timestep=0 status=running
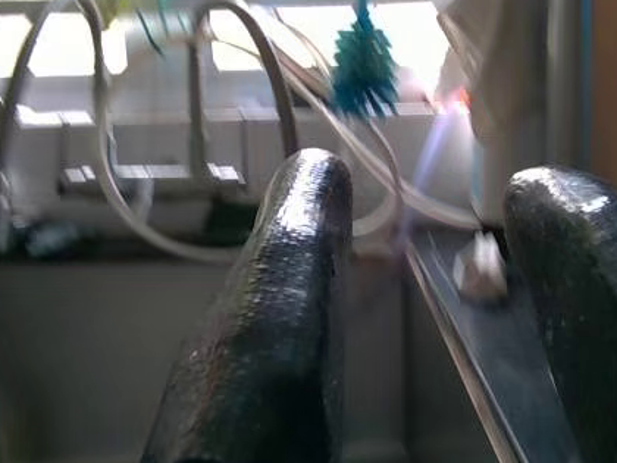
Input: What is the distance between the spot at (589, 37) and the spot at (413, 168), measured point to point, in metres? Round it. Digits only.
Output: 0.24
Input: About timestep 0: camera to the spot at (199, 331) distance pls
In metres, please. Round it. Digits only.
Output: 0.06
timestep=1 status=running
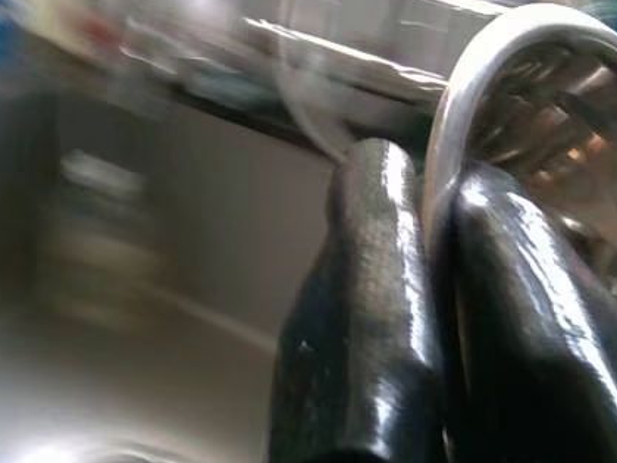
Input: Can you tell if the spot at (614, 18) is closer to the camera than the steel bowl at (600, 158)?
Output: No.
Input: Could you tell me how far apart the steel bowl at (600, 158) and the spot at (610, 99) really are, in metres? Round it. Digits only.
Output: 0.02
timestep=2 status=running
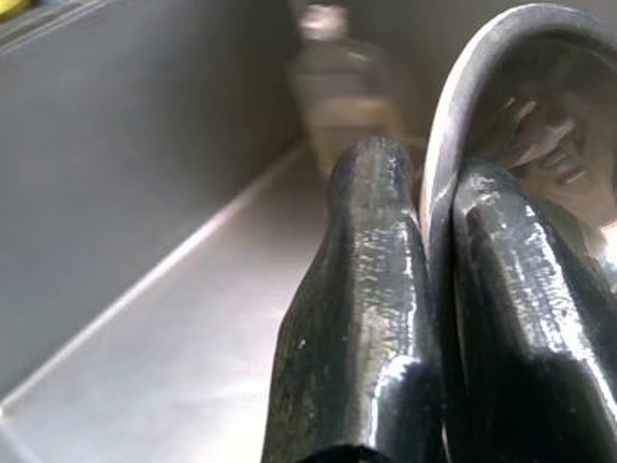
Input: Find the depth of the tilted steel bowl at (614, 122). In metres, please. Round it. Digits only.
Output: 0.16
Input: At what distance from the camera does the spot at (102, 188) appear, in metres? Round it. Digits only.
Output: 0.45
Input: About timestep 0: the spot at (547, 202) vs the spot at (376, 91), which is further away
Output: spot at (376, 91)
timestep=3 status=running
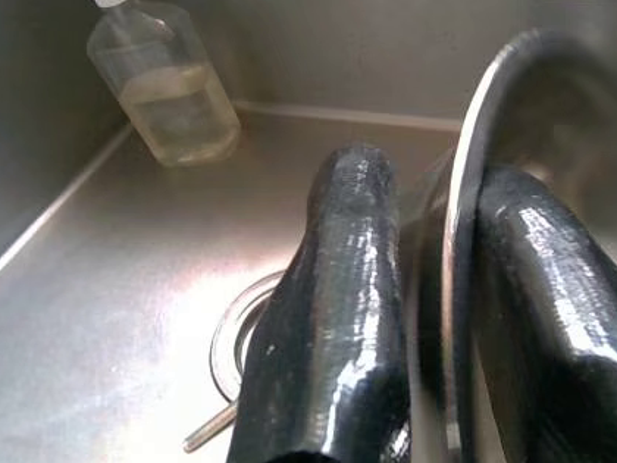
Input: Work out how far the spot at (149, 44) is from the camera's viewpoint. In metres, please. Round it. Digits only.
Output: 0.43
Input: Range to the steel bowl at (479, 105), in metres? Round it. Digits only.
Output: 0.09
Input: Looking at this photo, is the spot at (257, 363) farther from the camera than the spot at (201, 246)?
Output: No.
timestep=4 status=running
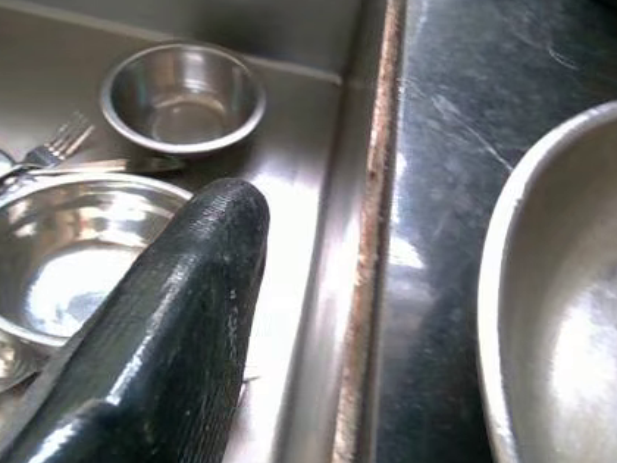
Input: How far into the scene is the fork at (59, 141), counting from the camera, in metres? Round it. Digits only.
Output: 0.44
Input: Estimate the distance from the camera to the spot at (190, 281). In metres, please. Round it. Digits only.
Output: 0.07
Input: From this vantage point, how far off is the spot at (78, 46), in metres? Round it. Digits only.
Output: 0.50
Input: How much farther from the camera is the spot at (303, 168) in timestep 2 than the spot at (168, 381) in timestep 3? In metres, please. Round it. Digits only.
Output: 0.17
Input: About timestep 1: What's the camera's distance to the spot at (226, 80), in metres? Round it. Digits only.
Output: 0.54
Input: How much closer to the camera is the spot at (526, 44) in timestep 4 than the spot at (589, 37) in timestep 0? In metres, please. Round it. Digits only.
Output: 0.15
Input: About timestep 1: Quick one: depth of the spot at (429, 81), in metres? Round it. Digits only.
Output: 0.45
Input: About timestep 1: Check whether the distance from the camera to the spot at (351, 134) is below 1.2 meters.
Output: Yes.
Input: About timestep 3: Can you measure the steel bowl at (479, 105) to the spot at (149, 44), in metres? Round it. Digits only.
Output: 0.38
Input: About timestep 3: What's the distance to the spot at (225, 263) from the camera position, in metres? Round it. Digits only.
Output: 0.45
